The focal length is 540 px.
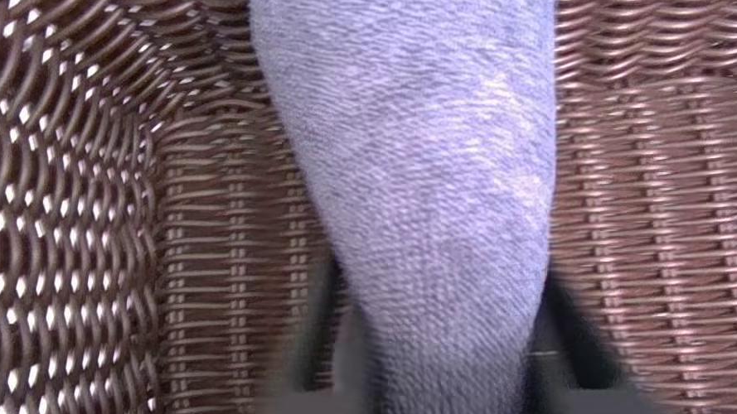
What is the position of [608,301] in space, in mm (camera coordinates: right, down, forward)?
(83, 33, 179)

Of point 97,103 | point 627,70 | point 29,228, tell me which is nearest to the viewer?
point 29,228

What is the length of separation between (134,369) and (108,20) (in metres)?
0.106

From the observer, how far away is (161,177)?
0.639 feet

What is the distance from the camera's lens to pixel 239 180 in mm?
196

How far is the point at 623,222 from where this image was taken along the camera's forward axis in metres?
0.186

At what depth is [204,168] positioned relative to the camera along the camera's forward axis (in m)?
0.197

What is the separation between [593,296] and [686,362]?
1.49 inches

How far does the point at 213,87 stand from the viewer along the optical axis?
196 millimetres

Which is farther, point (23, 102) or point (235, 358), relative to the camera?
point (235, 358)

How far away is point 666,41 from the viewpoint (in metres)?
0.181

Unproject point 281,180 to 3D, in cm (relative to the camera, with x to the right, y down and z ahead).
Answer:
(-3.1, -0.9, 19.7)

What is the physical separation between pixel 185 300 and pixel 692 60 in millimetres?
199

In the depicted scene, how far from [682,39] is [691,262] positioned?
76 mm

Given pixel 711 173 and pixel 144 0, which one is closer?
pixel 144 0

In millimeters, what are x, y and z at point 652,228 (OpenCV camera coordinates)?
(101, 8, 185)

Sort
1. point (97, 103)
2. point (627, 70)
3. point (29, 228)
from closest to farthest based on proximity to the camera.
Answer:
point (29, 228)
point (97, 103)
point (627, 70)

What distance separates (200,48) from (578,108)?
0.133 m

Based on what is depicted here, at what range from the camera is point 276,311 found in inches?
7.30

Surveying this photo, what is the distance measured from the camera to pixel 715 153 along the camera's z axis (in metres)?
0.190

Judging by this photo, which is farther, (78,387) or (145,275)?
(145,275)

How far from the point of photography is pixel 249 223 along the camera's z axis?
193mm

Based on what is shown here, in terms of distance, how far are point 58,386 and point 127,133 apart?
0.084m
